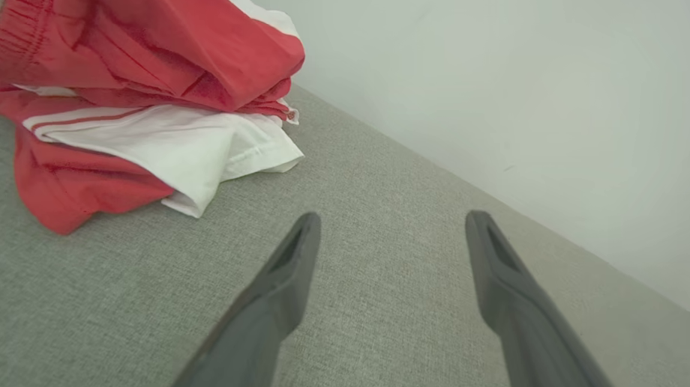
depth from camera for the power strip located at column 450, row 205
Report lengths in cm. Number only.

Can't see any power strip

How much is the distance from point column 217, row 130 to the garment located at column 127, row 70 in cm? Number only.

5.5

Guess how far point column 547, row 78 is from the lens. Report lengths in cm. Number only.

54.0

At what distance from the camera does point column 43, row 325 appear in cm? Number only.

16.5

